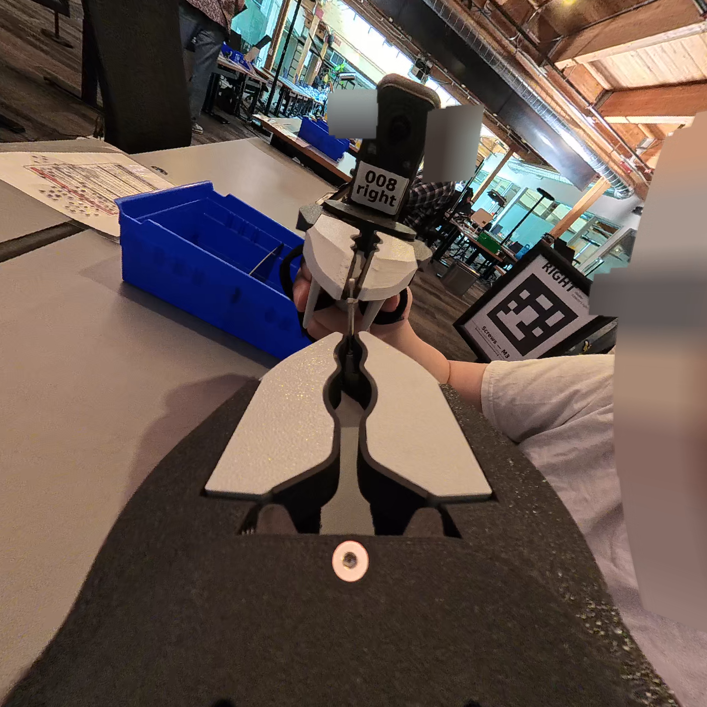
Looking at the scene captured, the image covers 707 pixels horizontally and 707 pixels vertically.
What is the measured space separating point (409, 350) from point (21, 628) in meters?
0.378

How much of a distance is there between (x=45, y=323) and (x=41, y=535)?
201 mm

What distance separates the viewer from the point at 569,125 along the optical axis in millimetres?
4560

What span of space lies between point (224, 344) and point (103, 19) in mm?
1024

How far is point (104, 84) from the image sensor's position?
2.639 ft

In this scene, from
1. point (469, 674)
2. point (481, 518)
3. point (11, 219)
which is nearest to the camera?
point (469, 674)

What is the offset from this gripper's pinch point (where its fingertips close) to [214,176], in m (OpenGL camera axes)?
(-0.405, 0.507, -0.719)

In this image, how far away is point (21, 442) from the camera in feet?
0.715

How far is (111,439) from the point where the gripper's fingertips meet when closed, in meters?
0.242

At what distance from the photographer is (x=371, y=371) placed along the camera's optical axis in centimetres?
10.1

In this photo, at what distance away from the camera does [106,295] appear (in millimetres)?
346

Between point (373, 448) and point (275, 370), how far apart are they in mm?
45

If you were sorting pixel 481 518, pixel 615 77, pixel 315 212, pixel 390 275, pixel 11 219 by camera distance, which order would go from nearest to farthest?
pixel 481 518 < pixel 390 275 < pixel 315 212 < pixel 11 219 < pixel 615 77

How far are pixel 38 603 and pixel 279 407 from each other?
225mm

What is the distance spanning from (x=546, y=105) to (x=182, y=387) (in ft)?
20.848

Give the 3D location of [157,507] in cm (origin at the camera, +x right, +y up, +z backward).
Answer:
(-4.0, -3.1, -6.0)

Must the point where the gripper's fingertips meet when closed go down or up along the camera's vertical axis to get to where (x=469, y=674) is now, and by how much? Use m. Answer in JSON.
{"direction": "down", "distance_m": 0.050}

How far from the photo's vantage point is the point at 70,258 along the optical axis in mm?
356

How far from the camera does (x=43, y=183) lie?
0.421 meters

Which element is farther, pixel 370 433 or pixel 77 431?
pixel 77 431

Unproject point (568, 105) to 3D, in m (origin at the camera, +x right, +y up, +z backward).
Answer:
(3.193, 3.679, -4.400)

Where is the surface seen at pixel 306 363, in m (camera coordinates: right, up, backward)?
(-0.017, -0.004, -0.104)

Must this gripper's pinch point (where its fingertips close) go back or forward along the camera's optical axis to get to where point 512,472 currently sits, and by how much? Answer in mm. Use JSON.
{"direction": "back", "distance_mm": 75}

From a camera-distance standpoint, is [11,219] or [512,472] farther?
[11,219]

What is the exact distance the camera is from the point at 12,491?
19.8 centimetres

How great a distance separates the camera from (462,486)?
66 mm

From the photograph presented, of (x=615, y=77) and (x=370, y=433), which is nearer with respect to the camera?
(x=370, y=433)
